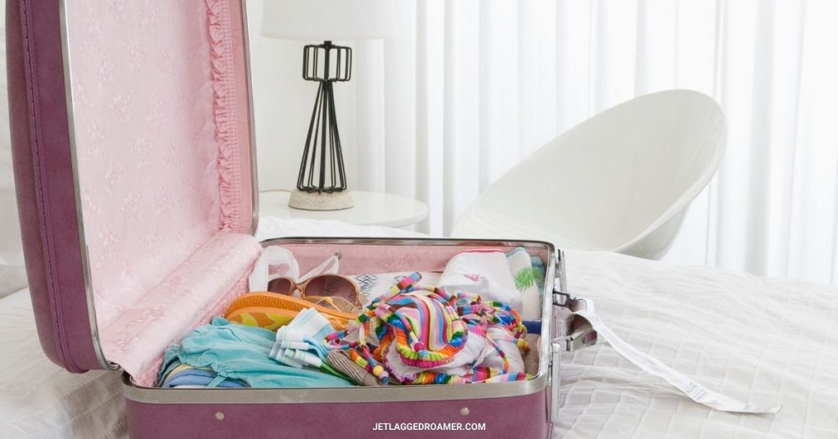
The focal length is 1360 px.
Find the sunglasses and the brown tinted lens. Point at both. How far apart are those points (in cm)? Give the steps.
Sunglasses: at (320, 289), depth: about 202.4 cm
Brown tinted lens: at (332, 287), depth: about 202.7 cm
Gap across the image: about 1.7 cm
Depth gap = 202.7 - 202.4 = 0.3 cm
Total distance = sqrt(gap across the image^2 + depth gap^2) = sqrt(1.7^2 + 0.3^2) = 1.7 cm
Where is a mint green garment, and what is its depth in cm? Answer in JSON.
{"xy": [241, 357], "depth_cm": 155.3}
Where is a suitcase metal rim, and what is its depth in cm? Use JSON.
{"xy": [380, 391], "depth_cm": 143.2}
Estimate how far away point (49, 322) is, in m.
1.44
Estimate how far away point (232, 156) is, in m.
2.05
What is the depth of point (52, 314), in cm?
143.4
